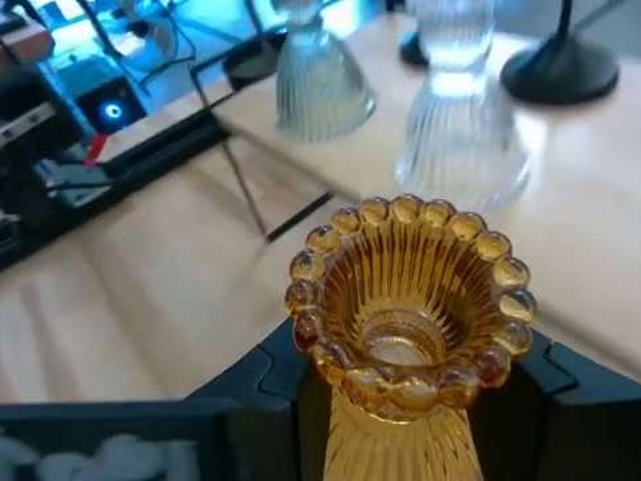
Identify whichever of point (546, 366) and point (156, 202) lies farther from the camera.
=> point (156, 202)
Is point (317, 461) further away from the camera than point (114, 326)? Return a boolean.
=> False
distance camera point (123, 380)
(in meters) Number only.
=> 0.368
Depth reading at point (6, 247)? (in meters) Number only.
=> 0.512
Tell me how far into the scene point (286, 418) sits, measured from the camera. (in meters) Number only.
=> 0.056
